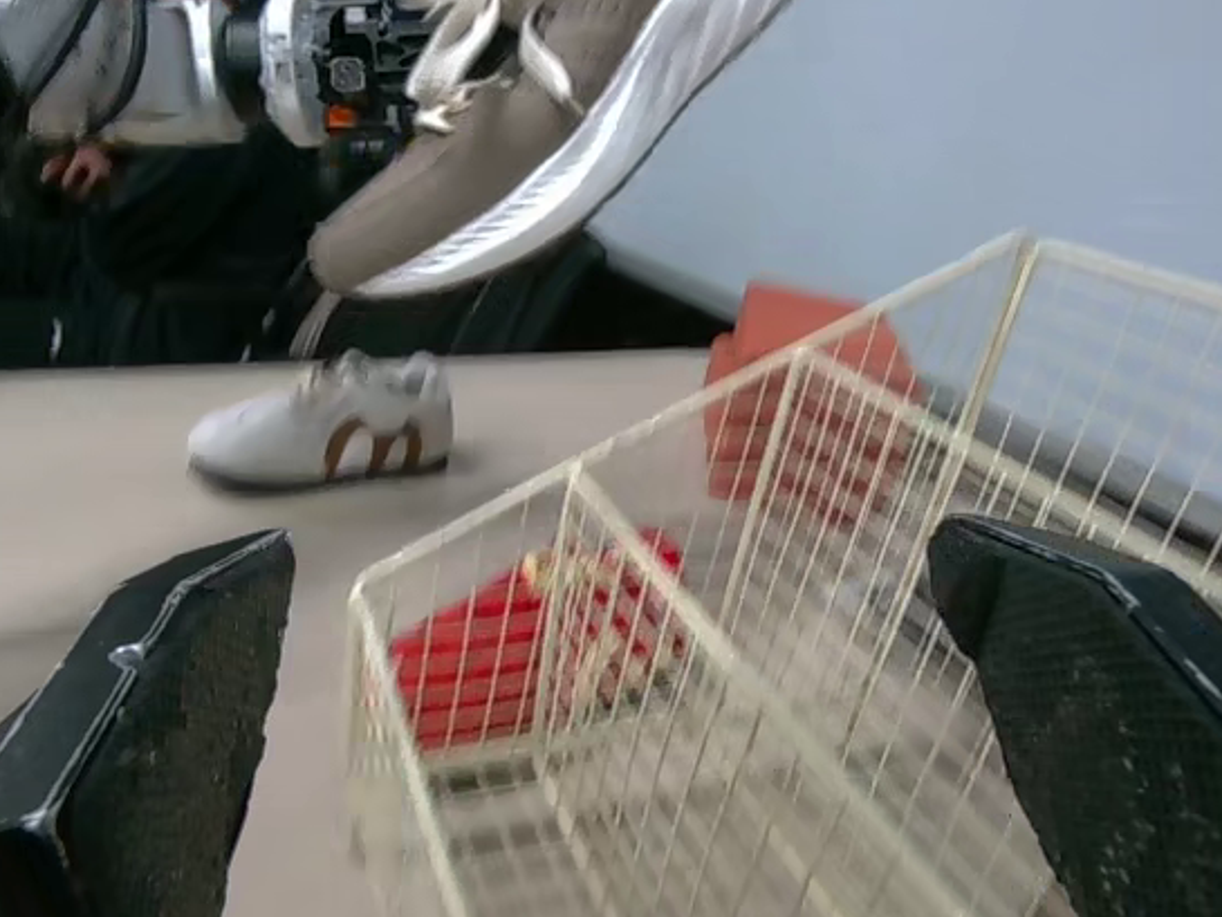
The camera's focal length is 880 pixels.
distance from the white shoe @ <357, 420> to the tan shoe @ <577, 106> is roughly 25 cm
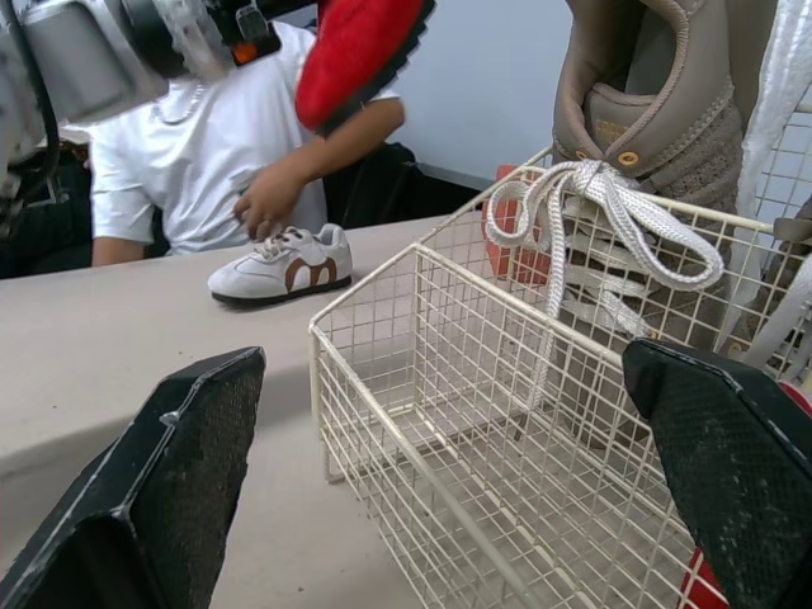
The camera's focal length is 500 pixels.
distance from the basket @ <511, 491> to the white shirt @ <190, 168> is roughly 79 cm
